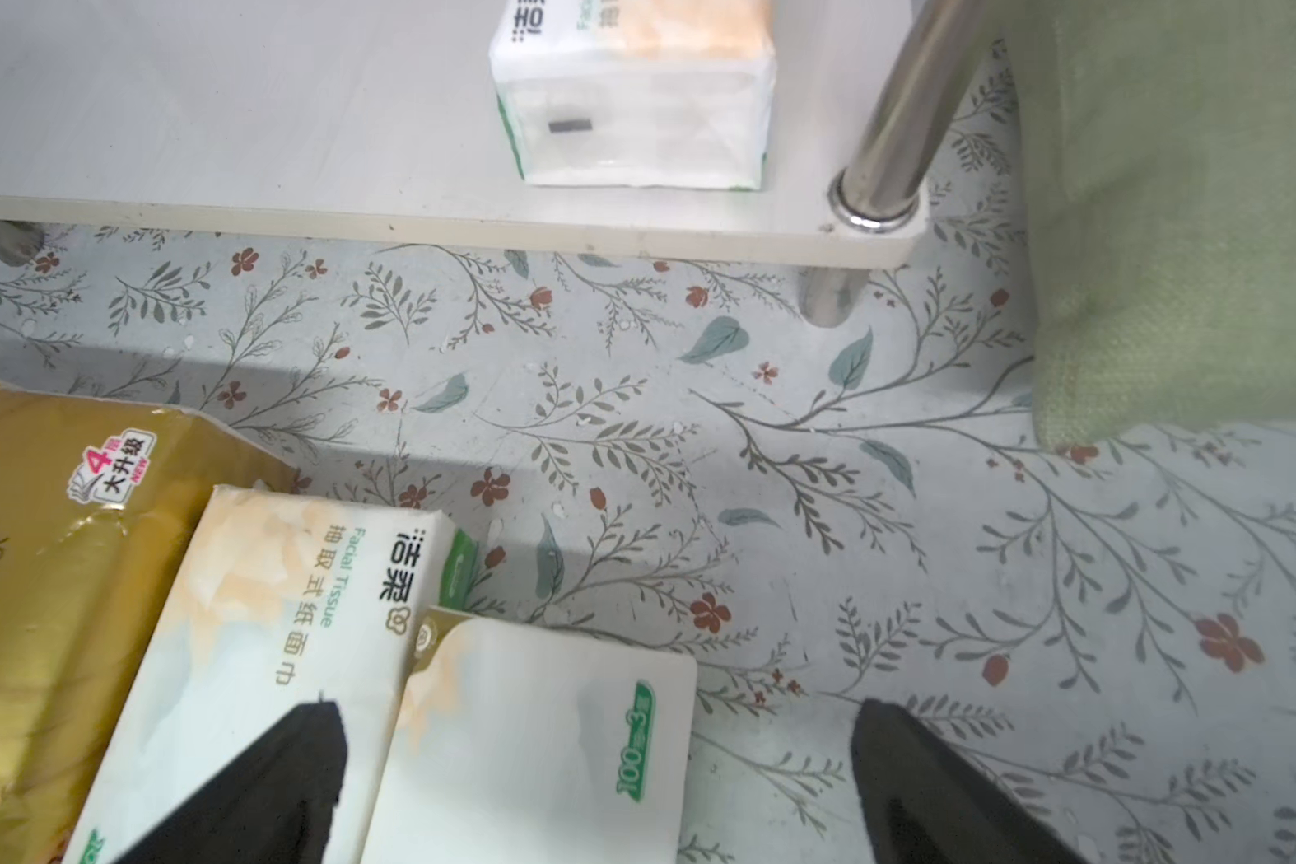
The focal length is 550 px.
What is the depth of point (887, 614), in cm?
21.2
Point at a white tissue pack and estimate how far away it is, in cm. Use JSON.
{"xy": [633, 37], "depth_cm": 16.4}
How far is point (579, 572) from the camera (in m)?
0.230
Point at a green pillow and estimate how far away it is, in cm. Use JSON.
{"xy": [1205, 61], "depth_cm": 17.2}
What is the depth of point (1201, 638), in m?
0.198
